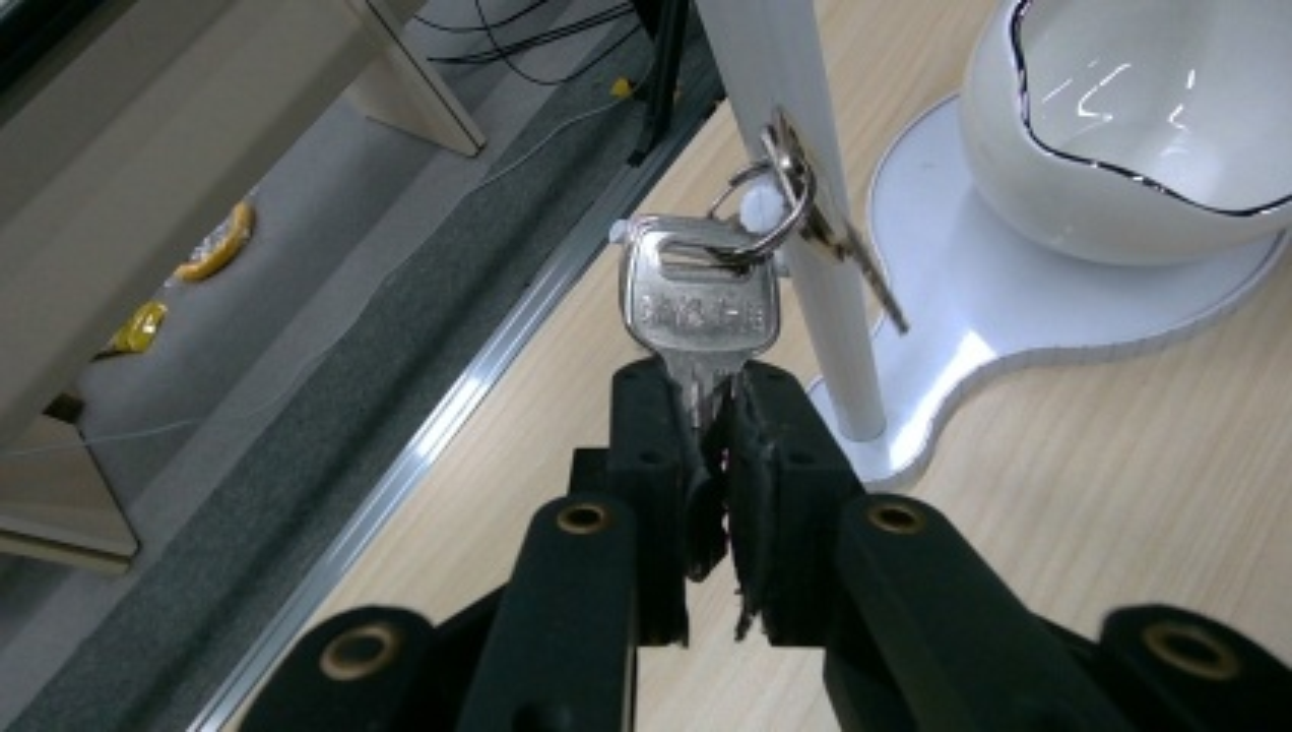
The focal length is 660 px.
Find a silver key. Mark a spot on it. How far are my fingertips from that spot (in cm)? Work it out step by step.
Where the fingertips would meet: pixel (702, 410), depth ≈ 11.4 cm
Silver key: pixel (702, 303), depth ≈ 11.7 cm
Ahead = object depth - fingertip depth = 11.7 - 11.4 = 0.3 cm
Right of the fingertips ≈ 0.0 cm
Down from the fingertips ≈ -1.9 cm
Distance = sqrt(ahead^2 + right^2 + down^2) = sqrt(0.3^2 + 0.0^2 + (-1.9)^2) = 1.9 cm
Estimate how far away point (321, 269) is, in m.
1.774
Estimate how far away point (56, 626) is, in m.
1.471
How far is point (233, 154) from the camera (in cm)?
133.6
